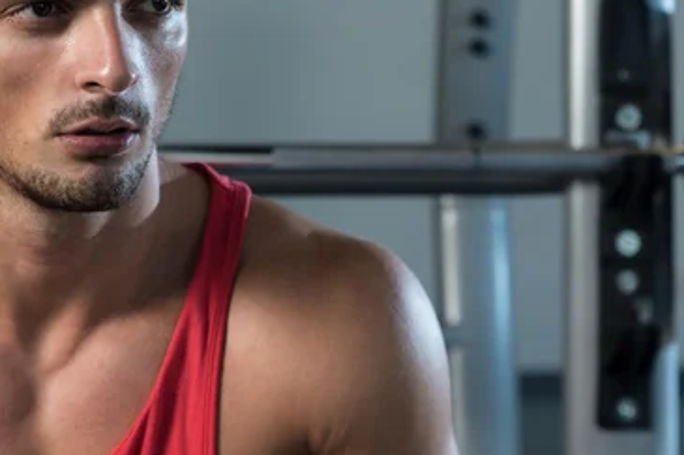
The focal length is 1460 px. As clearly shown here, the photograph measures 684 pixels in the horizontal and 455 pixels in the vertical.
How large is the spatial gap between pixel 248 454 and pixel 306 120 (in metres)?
2.69

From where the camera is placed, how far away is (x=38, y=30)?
1.05m

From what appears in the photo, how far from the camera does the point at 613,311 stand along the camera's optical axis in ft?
4.77

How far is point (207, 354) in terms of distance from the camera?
120 cm

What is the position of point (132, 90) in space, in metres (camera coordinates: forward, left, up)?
(1.04, 0.15, 0.10)

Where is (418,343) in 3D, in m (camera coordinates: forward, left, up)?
(1.21, -0.06, -0.10)

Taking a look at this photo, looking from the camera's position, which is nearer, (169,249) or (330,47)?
(169,249)

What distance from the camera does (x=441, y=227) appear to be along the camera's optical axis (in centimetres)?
203

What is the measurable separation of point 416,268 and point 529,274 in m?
0.32

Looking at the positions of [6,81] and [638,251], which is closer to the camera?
[6,81]

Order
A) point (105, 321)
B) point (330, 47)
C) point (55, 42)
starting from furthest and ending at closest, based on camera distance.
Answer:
point (330, 47) > point (105, 321) > point (55, 42)

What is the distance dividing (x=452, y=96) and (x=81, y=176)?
108 centimetres

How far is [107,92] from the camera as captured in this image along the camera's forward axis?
1031mm

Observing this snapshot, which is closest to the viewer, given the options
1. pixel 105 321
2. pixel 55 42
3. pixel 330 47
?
pixel 55 42

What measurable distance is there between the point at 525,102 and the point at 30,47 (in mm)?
2922

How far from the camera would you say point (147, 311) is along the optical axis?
48.8 inches

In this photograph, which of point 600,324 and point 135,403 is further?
point 600,324

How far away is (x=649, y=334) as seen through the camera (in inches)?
57.2

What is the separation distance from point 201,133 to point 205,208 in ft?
8.45

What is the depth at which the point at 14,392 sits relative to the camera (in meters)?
1.22

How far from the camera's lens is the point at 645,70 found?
57.5 inches

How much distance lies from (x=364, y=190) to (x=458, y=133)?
2.20 feet

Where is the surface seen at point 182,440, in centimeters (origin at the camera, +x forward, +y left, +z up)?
(118, 13, -17)
